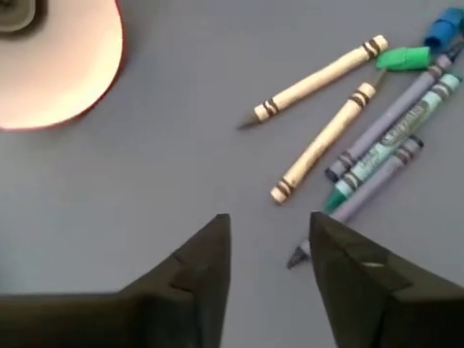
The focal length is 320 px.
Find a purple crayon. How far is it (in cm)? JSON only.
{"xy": [406, 152], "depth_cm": 15.3}
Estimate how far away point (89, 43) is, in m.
0.216
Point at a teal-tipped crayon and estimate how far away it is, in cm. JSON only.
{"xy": [411, 121], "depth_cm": 15.3}
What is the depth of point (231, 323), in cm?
17.9
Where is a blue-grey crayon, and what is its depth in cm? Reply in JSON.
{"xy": [428, 78], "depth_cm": 15.3}
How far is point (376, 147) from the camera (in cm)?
15.7
